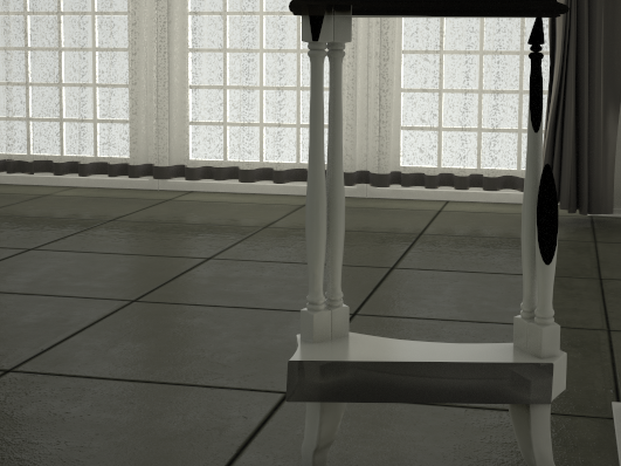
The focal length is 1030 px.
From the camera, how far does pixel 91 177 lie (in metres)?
4.97

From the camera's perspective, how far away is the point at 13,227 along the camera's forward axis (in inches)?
151

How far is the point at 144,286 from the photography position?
290 cm

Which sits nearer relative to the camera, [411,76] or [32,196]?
[411,76]

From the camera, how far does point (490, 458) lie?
1.68 metres

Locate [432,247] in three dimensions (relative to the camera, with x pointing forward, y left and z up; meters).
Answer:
(3.47, -0.41, -0.05)

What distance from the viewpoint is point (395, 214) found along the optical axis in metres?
4.18

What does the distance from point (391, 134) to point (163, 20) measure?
1.10m

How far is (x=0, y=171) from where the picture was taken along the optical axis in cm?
475

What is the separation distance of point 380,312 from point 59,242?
1.40 metres

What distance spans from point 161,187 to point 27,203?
2.19 ft

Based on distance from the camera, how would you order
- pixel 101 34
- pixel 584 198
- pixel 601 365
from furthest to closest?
pixel 101 34
pixel 584 198
pixel 601 365

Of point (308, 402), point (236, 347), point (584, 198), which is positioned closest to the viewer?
point (308, 402)

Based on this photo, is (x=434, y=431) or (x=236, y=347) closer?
(x=434, y=431)

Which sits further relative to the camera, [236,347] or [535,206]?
[236,347]

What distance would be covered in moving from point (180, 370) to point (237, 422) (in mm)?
328

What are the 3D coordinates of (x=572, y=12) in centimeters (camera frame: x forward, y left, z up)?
(375, -97, 82)

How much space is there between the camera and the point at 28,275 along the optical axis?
3.03m

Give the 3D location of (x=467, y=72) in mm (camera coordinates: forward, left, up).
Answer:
(4109, -631, 647)

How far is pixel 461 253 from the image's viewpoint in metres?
3.37

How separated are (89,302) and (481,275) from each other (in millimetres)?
1123

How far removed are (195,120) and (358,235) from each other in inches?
43.4

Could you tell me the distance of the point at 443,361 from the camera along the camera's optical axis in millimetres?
1473
